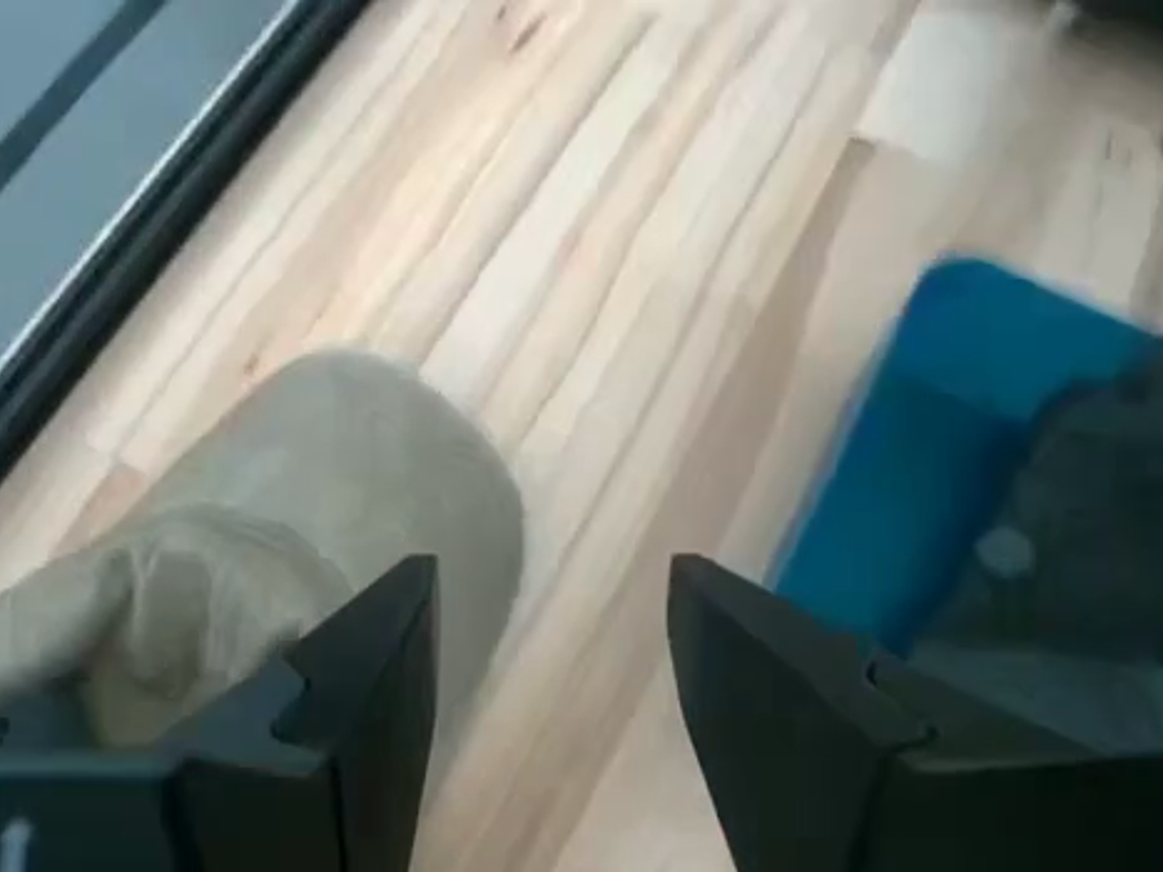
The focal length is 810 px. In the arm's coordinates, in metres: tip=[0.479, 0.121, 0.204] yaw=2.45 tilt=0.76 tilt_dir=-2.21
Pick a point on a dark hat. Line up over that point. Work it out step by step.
Dark hat: pixel (1151, 526)
Spot straight below the gripper: (544, 728)
Error right in the image ≈ 0.190 m
Error up in the image ≈ 0.051 m
Image right, in the arm's axes = (cos(yaw), sin(yaw)) = (cos(2.45), sin(2.45)) = (-0.770, 0.638)
Image up, in the arm's axes = (-sin(yaw), cos(yaw)) = (-0.638, -0.770)
Move = error right * image right + error up * image up = 0.190 * (-0.770, 0.638) + 0.051 * (-0.638, -0.770) = (-0.179, 0.082) m
Goal = tip + move = (0.479, 0.121) + (-0.179, 0.082) = (0.300, 0.203) m
Distance to move = sqrt((-0.179)^2 + 0.082^2) = 0.197 m
Lined up already (within 0.02 m)? 0.197 >= 0.02, so no
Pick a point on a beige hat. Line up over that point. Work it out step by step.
Beige hat: pixel (292, 536)
Spot straight below the gripper: (544, 728)
Error right in the image ≈ -0.083 m
Error up in the image ≈ 0.056 m
Image right, in the arm's axes = (cos(yaw), sin(yaw)) = (cos(2.45), sin(2.45)) = (-0.770, 0.638)
Image up, in the arm's axes = (-sin(yaw), cos(yaw)) = (-0.638, -0.770)
Move = error right * image right + error up * image up = -0.083 * (-0.770, 0.638) + 0.056 * (-0.638, -0.770) = (0.028, -0.096) m
Goal = tip + move = (0.479, 0.121) + (0.028, -0.096) = (0.507, 0.025) m
Distance to move = sqrt(0.028^2 + (-0.096)^2) = 0.100 m
Lined up already (within 0.02 m)? 0.100 >= 0.02, so no
